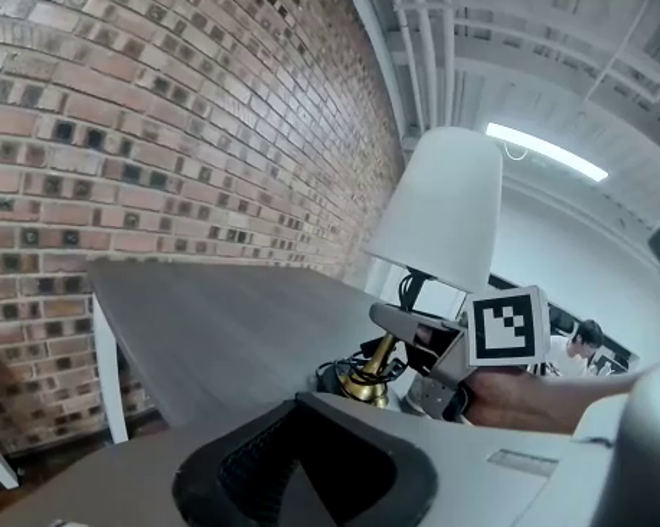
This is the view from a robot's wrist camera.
### Tell me the distance between the camera and pixel (166, 222). Give it in millimetres.
517 mm.

### Camera-to-pixel (271, 212) range (millimetres)?
928 mm.

### I want to know how far pixel (175, 187) is from the camera. Give it in millimetres.
508 mm.

